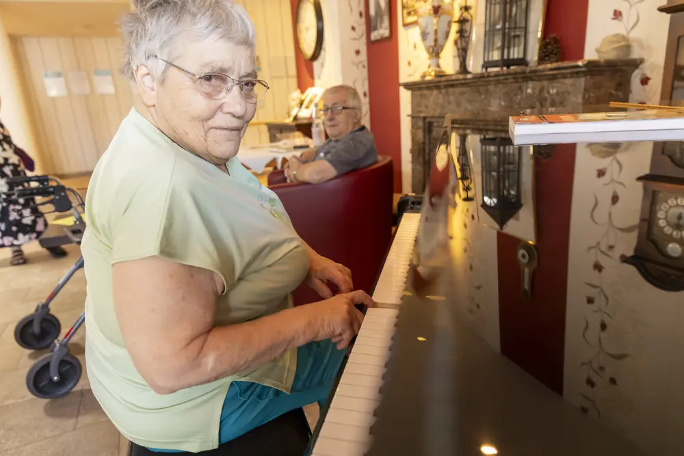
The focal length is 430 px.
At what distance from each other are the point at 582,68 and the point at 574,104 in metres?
0.17

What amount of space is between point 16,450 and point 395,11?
390 cm

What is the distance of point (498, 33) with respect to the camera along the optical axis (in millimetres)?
2547

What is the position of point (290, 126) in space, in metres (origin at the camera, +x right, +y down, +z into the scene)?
(-0.59, -1.16, 4.84)

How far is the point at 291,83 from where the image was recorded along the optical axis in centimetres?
604

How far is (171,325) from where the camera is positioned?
1.88 ft

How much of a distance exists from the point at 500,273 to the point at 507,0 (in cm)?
223

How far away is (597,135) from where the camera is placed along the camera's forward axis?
842mm

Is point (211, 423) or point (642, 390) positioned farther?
point (211, 423)

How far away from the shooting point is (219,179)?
2.37 ft

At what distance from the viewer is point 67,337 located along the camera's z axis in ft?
5.57

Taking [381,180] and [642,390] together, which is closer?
[642,390]

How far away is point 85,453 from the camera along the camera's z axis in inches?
58.1

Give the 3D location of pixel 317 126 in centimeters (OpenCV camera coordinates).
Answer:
(-22, -88, 371)

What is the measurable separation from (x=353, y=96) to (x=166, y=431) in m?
1.97

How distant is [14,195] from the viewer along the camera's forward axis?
187 cm

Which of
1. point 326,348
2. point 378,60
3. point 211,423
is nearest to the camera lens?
point 211,423

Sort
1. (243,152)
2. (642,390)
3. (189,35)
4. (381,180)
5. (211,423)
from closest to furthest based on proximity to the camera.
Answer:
(642,390), (189,35), (211,423), (381,180), (243,152)

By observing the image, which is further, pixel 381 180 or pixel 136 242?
pixel 381 180

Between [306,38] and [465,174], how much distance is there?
4.41 m

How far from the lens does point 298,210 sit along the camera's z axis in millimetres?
1851

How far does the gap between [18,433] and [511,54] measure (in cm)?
296

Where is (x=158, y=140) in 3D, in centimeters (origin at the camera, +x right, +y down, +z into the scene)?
(-29, -14, 67)
